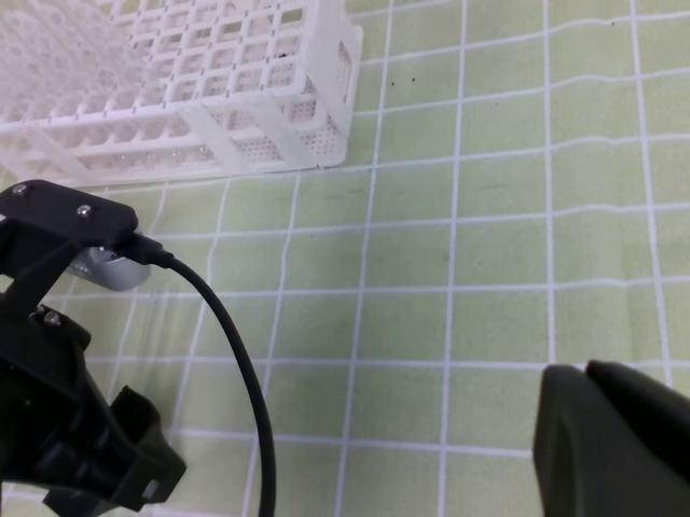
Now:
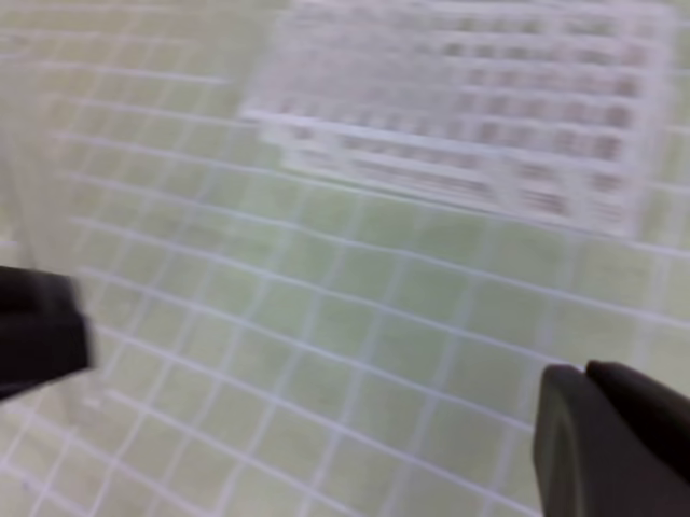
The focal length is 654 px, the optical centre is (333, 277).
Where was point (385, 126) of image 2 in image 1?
[90, 109]
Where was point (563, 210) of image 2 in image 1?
[279, 153]
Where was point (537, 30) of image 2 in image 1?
out of view
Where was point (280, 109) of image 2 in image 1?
out of view
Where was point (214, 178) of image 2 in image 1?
out of view
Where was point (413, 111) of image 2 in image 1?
[114, 89]
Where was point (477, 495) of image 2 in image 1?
[252, 438]
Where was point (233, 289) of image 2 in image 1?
out of view
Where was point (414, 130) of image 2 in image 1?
[118, 106]
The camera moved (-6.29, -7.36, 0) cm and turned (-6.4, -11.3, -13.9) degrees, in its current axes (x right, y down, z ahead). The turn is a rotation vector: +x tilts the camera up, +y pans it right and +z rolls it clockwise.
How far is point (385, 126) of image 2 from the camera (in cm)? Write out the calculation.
Same point in image 1: (90, 109)
Lens distortion: small
Corrected for the turn = (90, 109) rotated by (6.4, 11.3, 13.9) degrees = (276, 0)
Parallax in y = 0 - 126 = -126 px
Pixels from centre = 0 - 277 = -277 px
Depth = (focal length * move down - pixels from centre * move ahead) / parallax = (654 * (-7.36) - (-277) * 0) / (-126) = (-4813.44 - 0) / (-126) = -4813.44 / (-126) = 38.2 cm
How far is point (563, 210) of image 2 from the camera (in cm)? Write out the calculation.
Same point in image 1: (279, 153)
Lens distortion: small
Corrected for the turn = (279, 153) rotated by (6.4, 11.3, 13.9) degrees = (449, 81)
Parallax in y = 81 - 210 = -129 px
Pixels from centre = 81 - 277 = -196 px
Depth = (focal length * move down - pixels from centre * move ahead) / parallax = (654 * (-7.36) - (-196) * 0) / (-129) = (-4813.44 - 0) / (-129) = -4813.44 / (-129) = 37.3 cm
